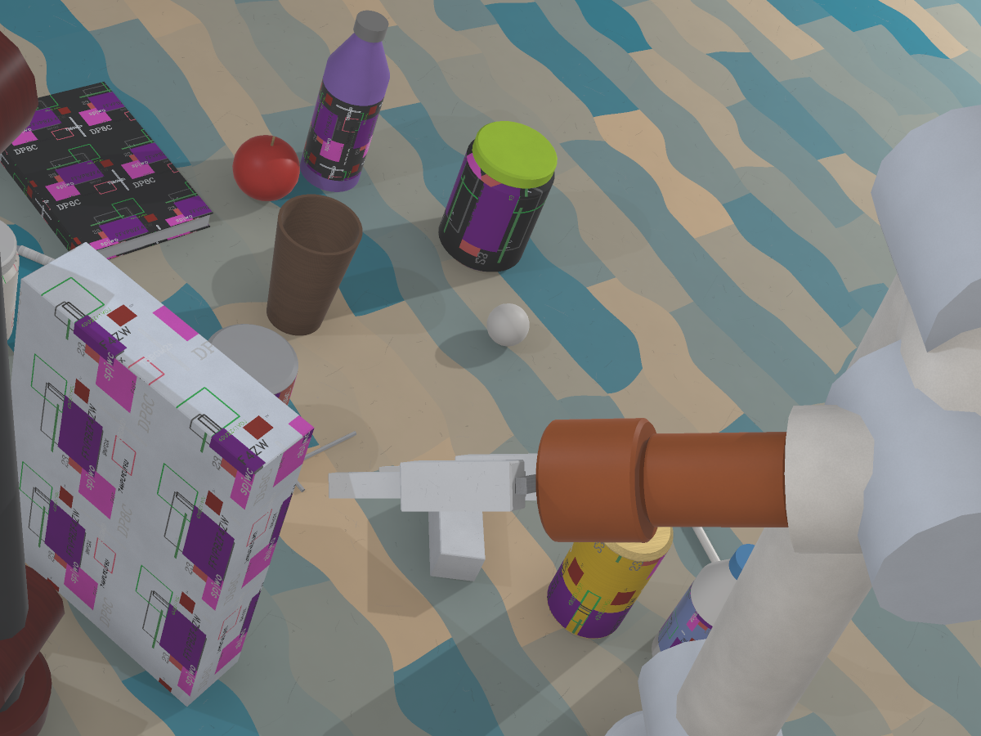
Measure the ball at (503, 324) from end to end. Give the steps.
Actual span: about 3.9 cm
Opposite edges: (486, 324), (529, 324)
Span in pixels = 529 - 486 = 43 px
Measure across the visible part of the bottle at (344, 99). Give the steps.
Actual span: about 5.9 cm
Opposite edges: (319, 92), (379, 109)
Span in pixels = sqrt((379 - 319)^2 + (109 - 92)^2) = 62 px
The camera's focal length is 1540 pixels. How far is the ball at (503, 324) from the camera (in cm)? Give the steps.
Distance = focal length * actual span / span in pixels = 1540 * 3.9 / 43 = 139.7 cm
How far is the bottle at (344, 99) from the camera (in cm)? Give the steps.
Distance = focal length * actual span / span in pixels = 1540 * 5.9 / 62 = 146.5 cm
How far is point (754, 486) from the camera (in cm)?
73.5
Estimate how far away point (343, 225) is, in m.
1.338
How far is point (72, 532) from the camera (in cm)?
107.7
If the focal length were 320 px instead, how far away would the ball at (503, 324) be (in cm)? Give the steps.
Distance = focal length * actual span / span in pixels = 320 * 3.9 / 43 = 29.0 cm
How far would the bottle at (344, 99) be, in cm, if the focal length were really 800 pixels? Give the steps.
Distance = focal length * actual span / span in pixels = 800 * 5.9 / 62 = 76.1 cm
